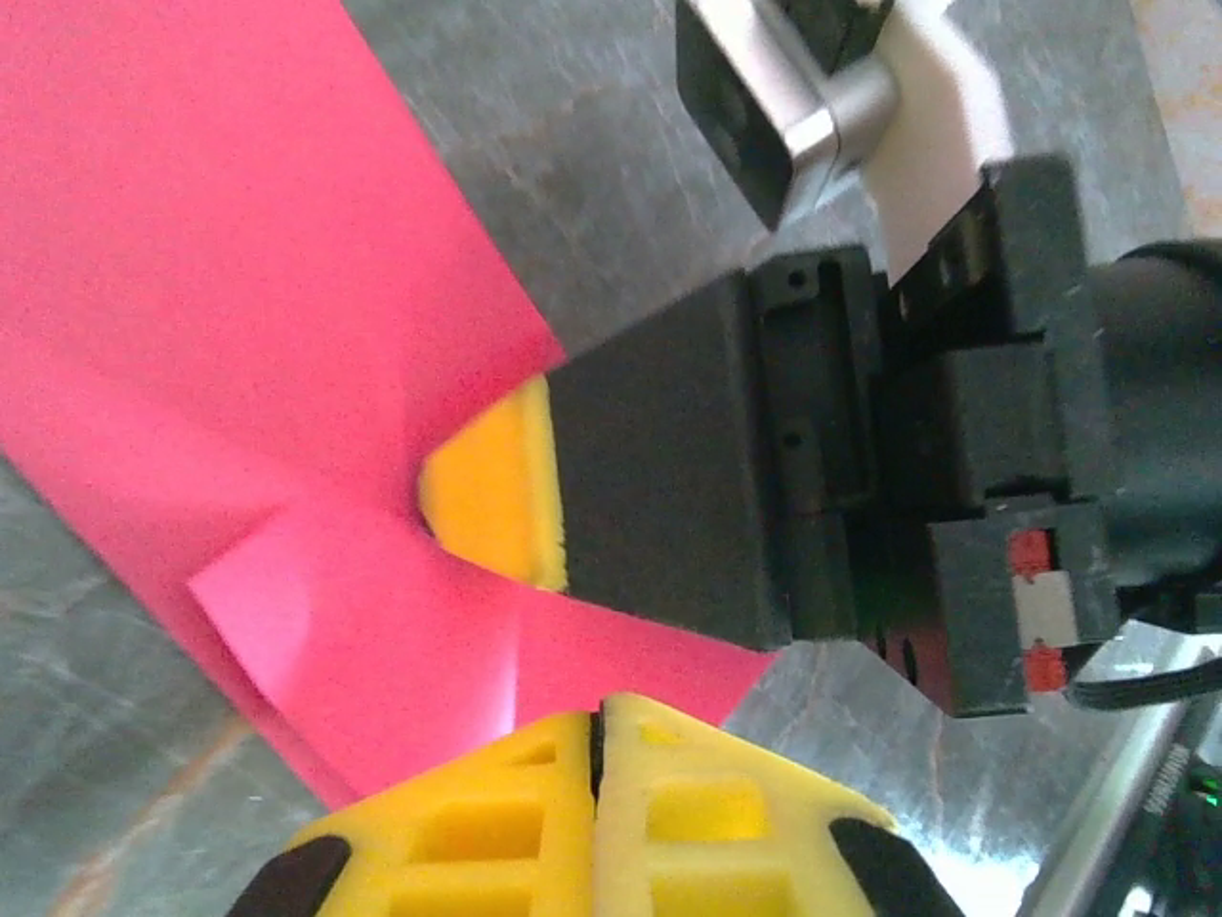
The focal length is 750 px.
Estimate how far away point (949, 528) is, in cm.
8.9
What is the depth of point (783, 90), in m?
0.130
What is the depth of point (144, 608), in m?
0.119
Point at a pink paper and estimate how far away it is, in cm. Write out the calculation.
Position in the image: (210, 287)
Opposite edges: (86, 539), (505, 266)
Size in the image = √((505 − 86)² + (539 − 266)²) = 500 px
Physical size ≈ 9.3 cm
Depth = focal length × physical size ÷ size in the image = 750 × 9.3 ÷ 500 = 14.0 cm
